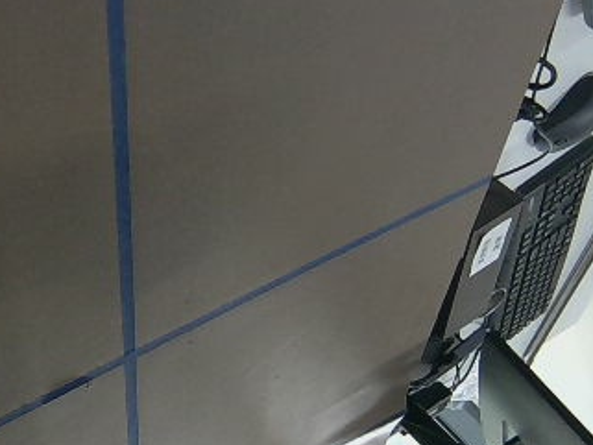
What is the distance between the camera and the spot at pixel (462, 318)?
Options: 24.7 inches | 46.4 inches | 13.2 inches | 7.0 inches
46.4 inches
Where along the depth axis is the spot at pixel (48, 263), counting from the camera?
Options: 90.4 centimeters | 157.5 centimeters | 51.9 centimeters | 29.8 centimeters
51.9 centimeters
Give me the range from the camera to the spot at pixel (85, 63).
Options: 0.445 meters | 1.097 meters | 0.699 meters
0.445 meters
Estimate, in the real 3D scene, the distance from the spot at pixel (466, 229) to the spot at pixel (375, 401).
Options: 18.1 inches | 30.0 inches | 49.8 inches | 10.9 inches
10.9 inches
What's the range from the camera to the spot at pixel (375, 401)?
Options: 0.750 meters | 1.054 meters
1.054 meters
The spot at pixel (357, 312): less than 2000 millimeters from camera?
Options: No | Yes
Yes
